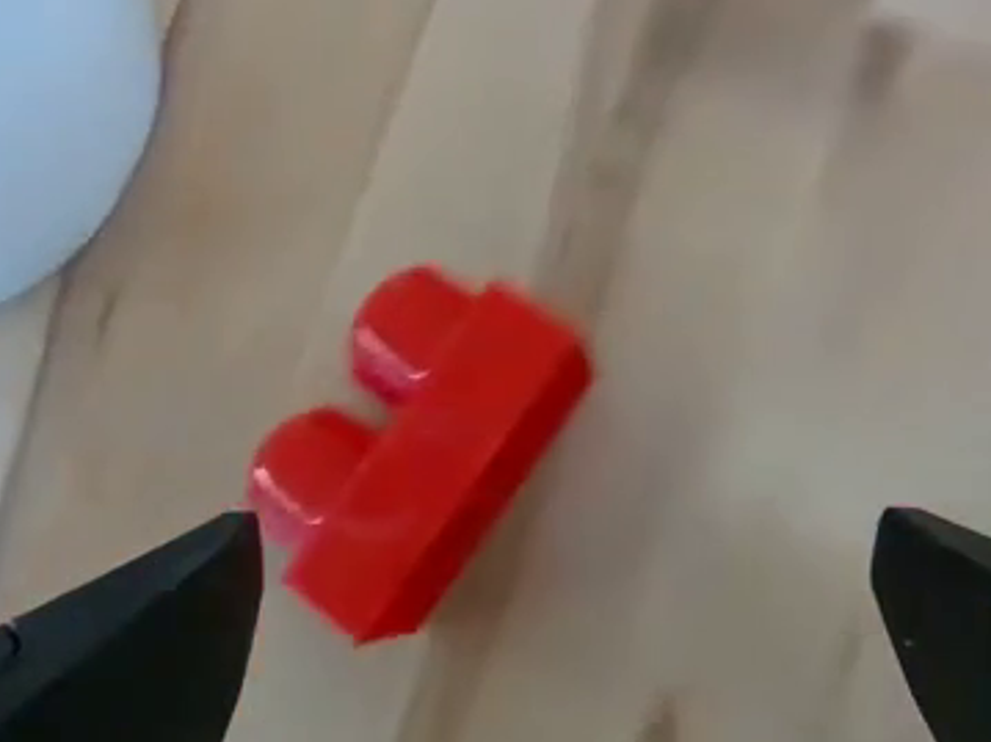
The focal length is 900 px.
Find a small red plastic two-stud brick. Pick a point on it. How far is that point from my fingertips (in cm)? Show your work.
Where the fingertips would meet: pixel (576, 545), depth ≈ 11.0 cm
Small red plastic two-stud brick: pixel (420, 448), depth ≈ 14.8 cm
Forward = object depth − fingertip depth = 14.8 − 11.0 = 3.8 cm
Right of the fingertips ≈ -2.2 cm
Down from the fingertips ≈ -0.9 cm
Distance = √(forward² + right² + down²) = √(3.8² + (-2.2)² + (-0.9)²) = 4.5 cm
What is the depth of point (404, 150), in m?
0.189
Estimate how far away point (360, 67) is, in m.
0.193
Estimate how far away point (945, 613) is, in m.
0.092
